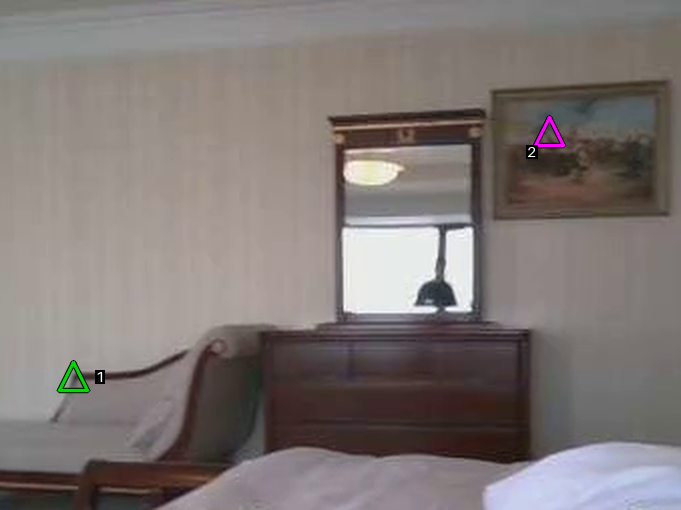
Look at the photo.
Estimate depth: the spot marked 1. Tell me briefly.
Estimated at 13.0 feet.
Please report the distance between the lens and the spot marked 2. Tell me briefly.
11.6 feet, roughly.
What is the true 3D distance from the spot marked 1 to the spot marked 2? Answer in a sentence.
It's about 8.4 feet.
